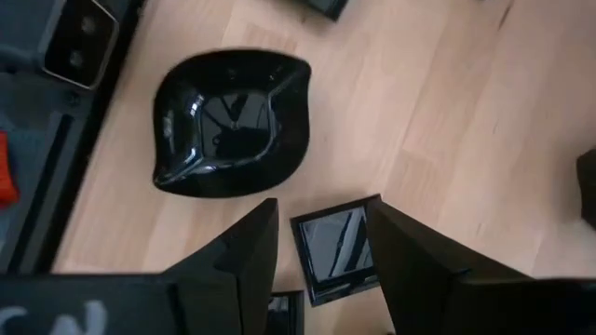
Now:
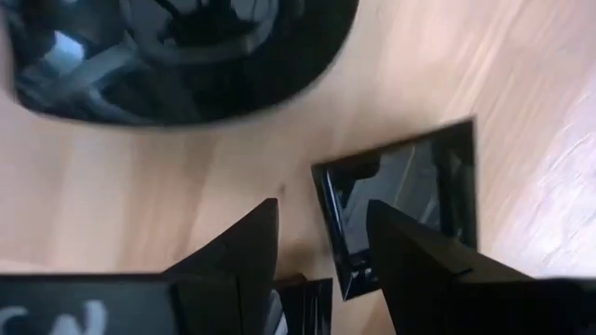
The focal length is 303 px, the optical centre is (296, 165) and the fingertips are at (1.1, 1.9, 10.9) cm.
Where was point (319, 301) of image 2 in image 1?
[298, 308]
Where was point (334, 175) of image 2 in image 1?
[304, 225]
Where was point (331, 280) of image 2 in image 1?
[303, 292]
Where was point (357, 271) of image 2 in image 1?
[320, 285]
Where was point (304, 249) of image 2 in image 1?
[288, 274]
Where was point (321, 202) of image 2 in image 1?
[297, 243]
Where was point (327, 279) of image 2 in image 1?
[301, 291]
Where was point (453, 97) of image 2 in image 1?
[374, 180]
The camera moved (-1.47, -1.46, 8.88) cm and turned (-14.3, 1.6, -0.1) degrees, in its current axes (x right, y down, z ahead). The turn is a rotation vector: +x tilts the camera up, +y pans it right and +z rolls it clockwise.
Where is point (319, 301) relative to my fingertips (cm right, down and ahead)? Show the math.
Match in image 1: (298, 308)
Lens distortion: small
Corrected for the turn = (298, 308) rotated by (14.3, -1.6, 0.1) degrees = (290, 224)
Shift in y = 224 - 301 = -77 px
Pixels from centre = 224 - 165 = 59 px
Depth = (focal length * move down - pixels from centre * move ahead) / shift = (303 * (-1.46) - 59 * 8.88) / (-77) = (-442.38 - 523.92) / (-77) = -966.3 / (-77) = 12.5 cm
Right of the camera = (x - centre x) * depth / focal length = (319 - 296) * 12.5 / 303 = 0.9 cm
Down from the camera = (y - centre y) * depth / focal length = (301 - 165) * 12.5 / 303 = 5.6 cm
From the fingertips = (right, down, depth) - fingertips = (0.9, 5.6, 12.5) - (1.1, 1.9, 10.9) = (-0.2, 3.7, 1.6) cm
Between the fingers? no
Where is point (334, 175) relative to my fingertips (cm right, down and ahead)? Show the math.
Match in image 1: (304, 225)
Lens distortion: small
Corrected for the turn = (304, 225) rotated by (14.3, -1.6, 0.1) degrees = (295, 149)
Shift in x = 295 - 334 = -39 px
Pixels from centre = 295 - 296 = -1 px
Depth = (focal length * move right - pixels from centre * move ahead) / shift = (303 * (-1.47) - (-1) * 8.88) / (-39) = (-445.41 - (-8.88)) / (-39) = -436.53 / (-39) = 11.2 cm
Right of the camera = (x - centre x) * depth / focal length = (334 - 296) * 11.2 / 303 = 1.4 cm
Down from the camera = (y - centre y) * depth / focal length = (175 - 165) * 11.2 / 303 = 0.4 cm
From the fingertips = (right, down, depth) - fingertips = (1.4, 0.4, 11.2) - (1.1, 1.9, 10.9) = (0.3, -1.5, 0.3) cm
Between the fingers? maybe
